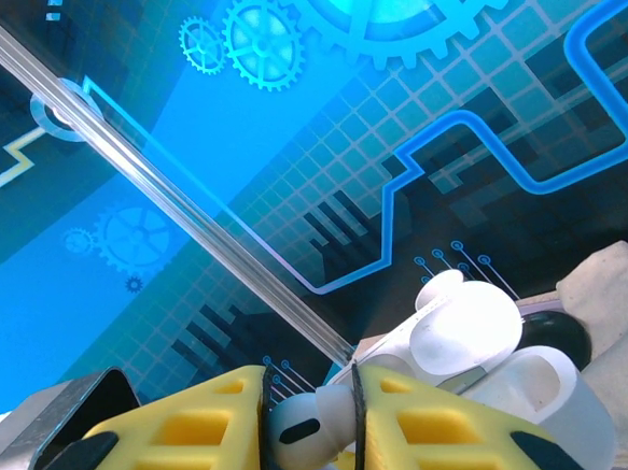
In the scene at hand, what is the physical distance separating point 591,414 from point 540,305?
55.8 cm

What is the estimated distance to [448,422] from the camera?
0.069m

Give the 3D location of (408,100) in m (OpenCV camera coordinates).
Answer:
(0.115, -0.164, 0.514)

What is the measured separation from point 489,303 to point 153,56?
0.690m

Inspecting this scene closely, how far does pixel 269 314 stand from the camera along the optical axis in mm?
899

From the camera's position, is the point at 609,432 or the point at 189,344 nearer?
the point at 609,432

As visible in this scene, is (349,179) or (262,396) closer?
(262,396)

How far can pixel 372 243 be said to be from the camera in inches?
27.65

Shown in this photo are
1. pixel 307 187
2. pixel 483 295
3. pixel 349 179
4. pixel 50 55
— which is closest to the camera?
pixel 483 295

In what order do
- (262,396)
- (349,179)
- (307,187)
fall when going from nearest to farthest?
(262,396) → (349,179) → (307,187)

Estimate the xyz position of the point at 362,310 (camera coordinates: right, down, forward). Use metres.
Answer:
(0.096, 0.149, 0.839)

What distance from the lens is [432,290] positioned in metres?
0.629

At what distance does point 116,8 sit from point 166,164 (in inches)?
11.18

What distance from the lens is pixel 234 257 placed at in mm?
873

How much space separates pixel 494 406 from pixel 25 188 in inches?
32.69

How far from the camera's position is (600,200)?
0.486 metres

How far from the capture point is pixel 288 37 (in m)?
0.531

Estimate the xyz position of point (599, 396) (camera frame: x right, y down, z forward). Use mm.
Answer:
(264, 149, 392)

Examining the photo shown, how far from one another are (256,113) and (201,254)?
349 mm

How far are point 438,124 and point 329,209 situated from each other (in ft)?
0.791

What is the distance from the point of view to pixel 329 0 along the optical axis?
47.9 cm

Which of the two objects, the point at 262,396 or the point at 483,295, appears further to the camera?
the point at 483,295

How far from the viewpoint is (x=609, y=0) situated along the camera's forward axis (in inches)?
14.60
